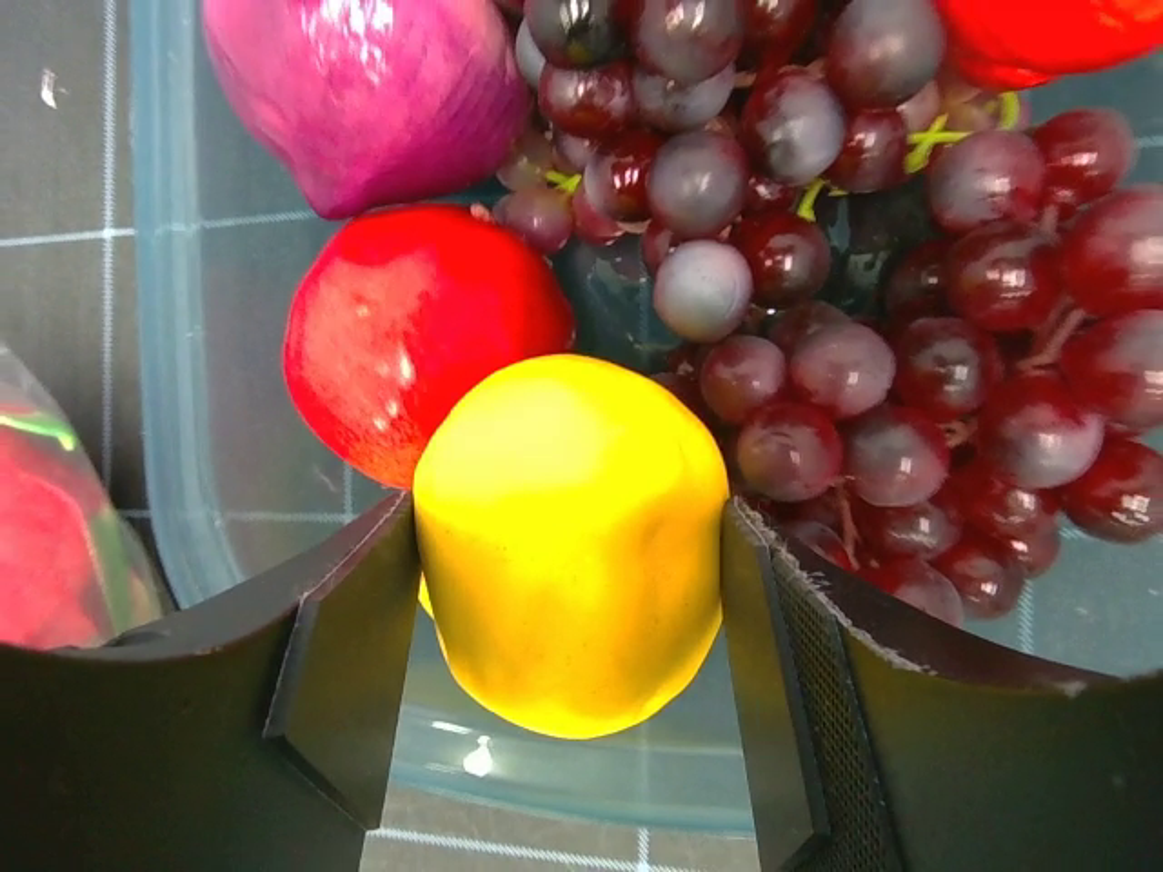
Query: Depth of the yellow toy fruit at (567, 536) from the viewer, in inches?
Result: About 4.8 in from the camera.
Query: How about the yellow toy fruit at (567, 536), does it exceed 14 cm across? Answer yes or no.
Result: No
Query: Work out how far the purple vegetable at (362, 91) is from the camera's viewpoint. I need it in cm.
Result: The purple vegetable at (362, 91) sits about 15.0 cm away.
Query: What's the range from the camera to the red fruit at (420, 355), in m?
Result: Roughly 0.160 m.
